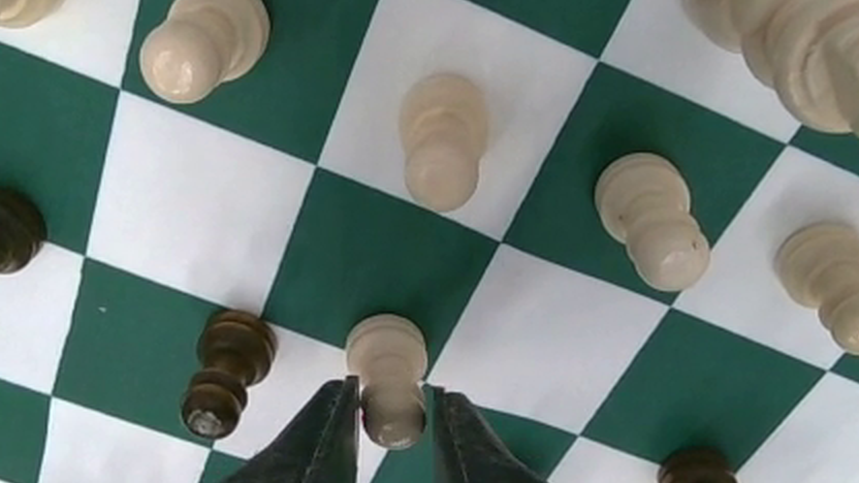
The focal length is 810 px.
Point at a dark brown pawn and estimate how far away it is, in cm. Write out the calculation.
Location: (234, 349)
Endpoints: (194, 434), (253, 315)
Span in pixels = sqrt((253 - 194)**2 + (434 - 315)**2) = 133 px
Physical span ~ 2.7 cm
Distance from the camera = focal length * physical span / span in pixels = 810 * 2.7 / 133 = 16.4 cm
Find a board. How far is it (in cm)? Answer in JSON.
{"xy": [15, 413], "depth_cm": 18.5}
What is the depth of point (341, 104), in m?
0.141
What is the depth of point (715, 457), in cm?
17.5
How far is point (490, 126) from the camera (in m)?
0.140
